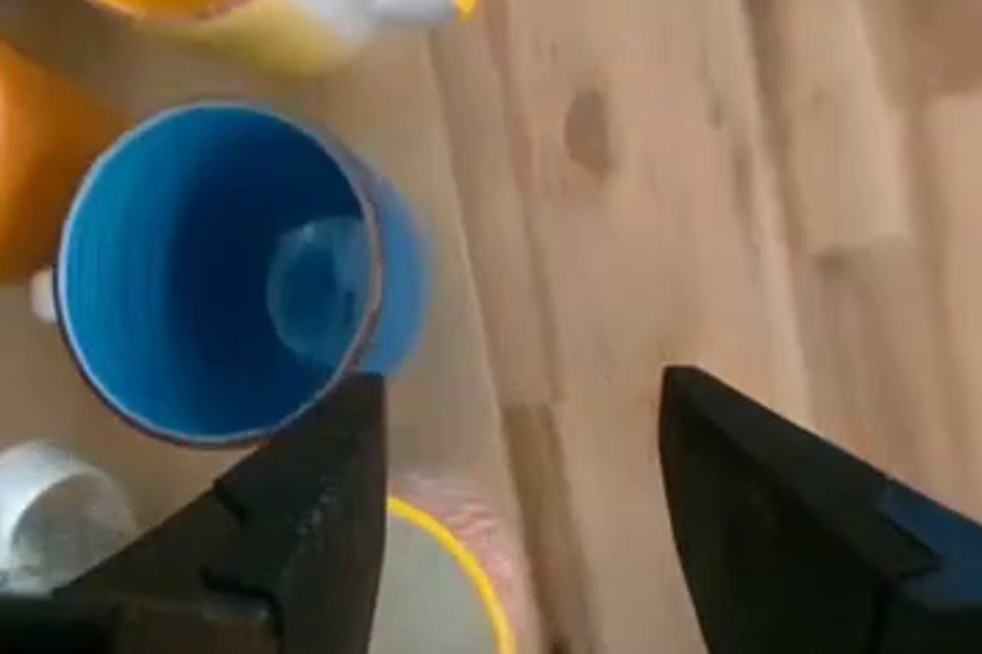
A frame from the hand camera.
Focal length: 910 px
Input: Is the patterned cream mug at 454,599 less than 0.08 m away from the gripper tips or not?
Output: no
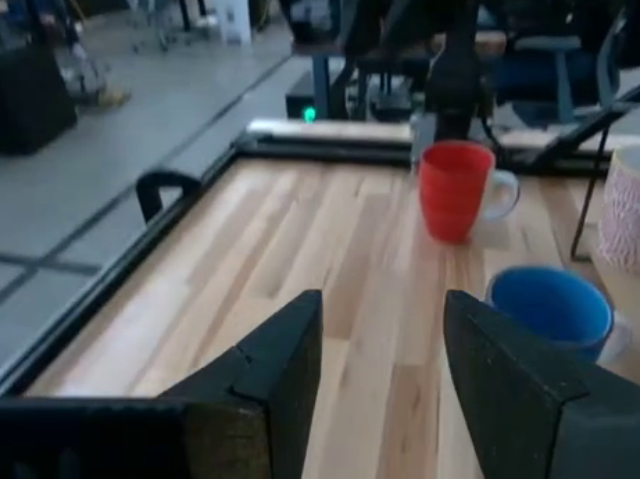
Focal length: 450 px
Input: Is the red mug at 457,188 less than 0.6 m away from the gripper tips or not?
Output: yes
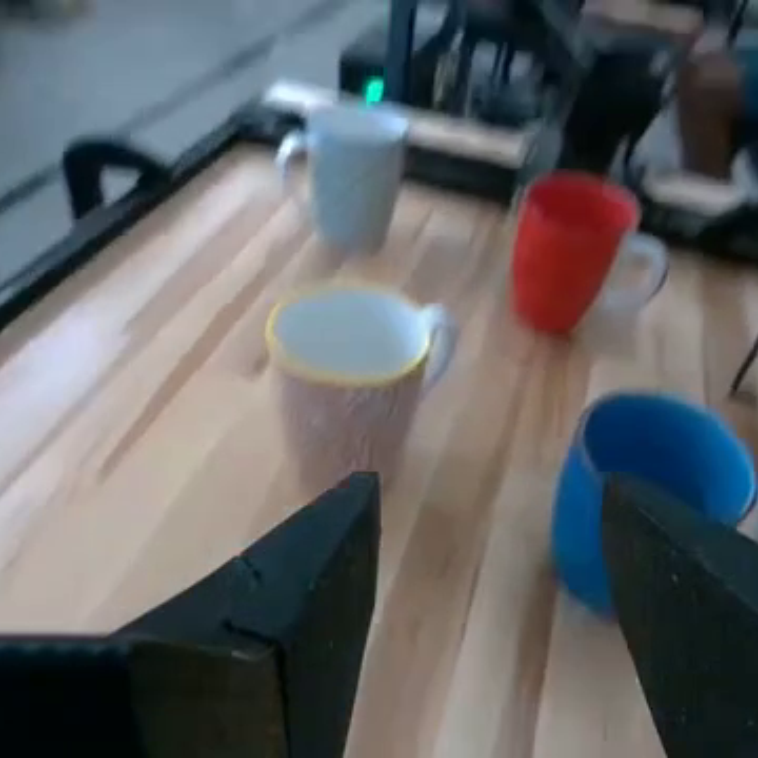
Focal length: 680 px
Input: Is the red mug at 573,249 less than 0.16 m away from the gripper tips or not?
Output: no
